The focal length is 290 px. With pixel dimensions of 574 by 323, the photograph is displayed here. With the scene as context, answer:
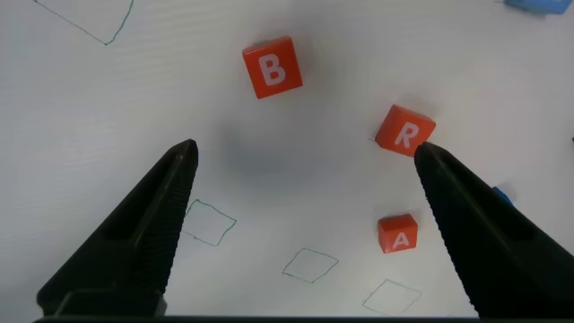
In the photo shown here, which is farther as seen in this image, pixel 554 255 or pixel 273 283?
pixel 273 283

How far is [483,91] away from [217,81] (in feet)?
0.62

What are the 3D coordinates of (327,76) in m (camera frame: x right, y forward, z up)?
(0.031, 0.193, 0.056)

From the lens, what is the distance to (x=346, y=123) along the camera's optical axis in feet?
0.69

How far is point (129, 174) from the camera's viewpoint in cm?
21.5

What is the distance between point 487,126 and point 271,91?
0.569 ft

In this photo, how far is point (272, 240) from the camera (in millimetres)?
261

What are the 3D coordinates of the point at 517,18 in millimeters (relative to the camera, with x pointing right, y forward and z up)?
(152, 185, 92)

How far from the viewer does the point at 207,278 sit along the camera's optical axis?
27.8 centimetres

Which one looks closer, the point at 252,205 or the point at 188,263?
the point at 252,205

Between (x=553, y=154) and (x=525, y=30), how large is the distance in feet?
0.40

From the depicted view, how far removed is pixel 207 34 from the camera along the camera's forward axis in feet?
0.57

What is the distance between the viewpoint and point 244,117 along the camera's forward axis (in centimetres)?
20.2

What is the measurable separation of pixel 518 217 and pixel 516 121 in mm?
189

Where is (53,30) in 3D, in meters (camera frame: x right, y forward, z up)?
(-0.131, 0.164, 0.075)

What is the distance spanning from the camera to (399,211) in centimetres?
25.9

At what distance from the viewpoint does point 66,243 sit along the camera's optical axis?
241 millimetres

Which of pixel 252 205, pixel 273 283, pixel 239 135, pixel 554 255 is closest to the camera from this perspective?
pixel 554 255

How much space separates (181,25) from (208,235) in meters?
0.17

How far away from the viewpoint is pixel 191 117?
0.20 metres

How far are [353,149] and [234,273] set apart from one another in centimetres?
16.4

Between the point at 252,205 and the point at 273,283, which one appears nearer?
the point at 252,205

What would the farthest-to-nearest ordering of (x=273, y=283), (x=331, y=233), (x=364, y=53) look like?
(x=273, y=283) > (x=331, y=233) > (x=364, y=53)
